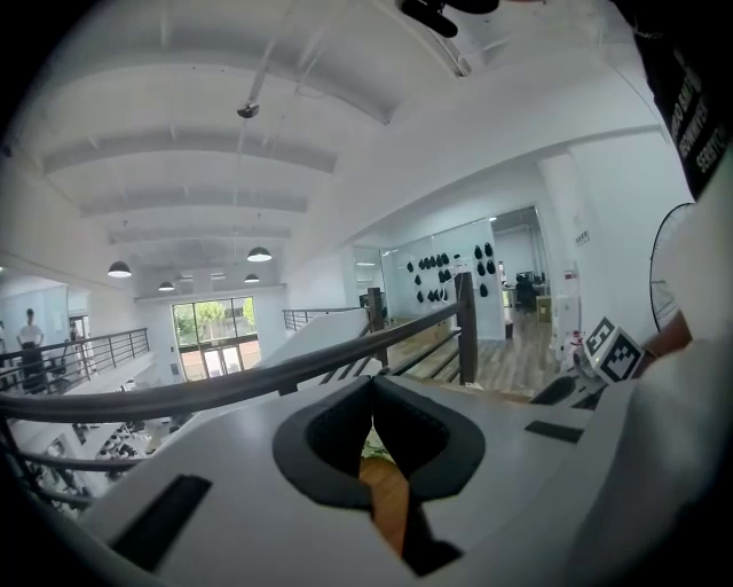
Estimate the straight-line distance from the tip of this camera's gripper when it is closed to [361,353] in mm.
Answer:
579

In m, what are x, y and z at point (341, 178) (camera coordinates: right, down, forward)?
(-0.471, -2.073, 2.792)

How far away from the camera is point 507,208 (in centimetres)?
237.1

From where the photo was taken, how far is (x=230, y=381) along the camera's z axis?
0.378 m

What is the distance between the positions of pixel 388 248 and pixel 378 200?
223.0 cm

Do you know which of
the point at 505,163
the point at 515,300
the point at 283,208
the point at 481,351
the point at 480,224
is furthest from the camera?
the point at 515,300

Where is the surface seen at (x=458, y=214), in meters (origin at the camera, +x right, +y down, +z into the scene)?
(1.718, -1.466, 2.898)

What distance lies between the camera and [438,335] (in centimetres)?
330.3

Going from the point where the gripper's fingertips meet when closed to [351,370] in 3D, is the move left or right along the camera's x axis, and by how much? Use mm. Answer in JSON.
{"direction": "left", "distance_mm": 235}

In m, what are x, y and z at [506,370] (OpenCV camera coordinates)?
(1.740, 0.986, 1.714)

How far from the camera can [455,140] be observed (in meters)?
1.314

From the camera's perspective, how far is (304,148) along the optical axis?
91.23 inches

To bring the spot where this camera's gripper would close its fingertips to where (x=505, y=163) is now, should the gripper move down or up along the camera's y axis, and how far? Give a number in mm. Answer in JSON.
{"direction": "up", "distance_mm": 1201}

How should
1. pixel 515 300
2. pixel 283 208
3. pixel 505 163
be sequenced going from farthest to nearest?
pixel 515 300
pixel 283 208
pixel 505 163

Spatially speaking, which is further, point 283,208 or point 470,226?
point 283,208

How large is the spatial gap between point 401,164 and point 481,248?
2.161 meters

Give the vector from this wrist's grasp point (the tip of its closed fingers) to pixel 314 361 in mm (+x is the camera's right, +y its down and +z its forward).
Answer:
(-186, 178, 431)

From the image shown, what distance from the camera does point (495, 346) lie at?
250.8 centimetres

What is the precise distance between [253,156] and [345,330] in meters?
3.196

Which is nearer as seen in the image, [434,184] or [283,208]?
[434,184]

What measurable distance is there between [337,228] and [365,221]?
0.803 m

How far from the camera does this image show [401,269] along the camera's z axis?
4353 millimetres

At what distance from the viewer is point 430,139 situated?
1.507 m

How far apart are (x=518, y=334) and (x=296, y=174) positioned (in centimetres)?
542.5

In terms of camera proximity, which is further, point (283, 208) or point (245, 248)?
point (245, 248)

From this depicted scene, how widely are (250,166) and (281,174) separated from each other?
618 millimetres

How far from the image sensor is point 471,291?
151.6cm
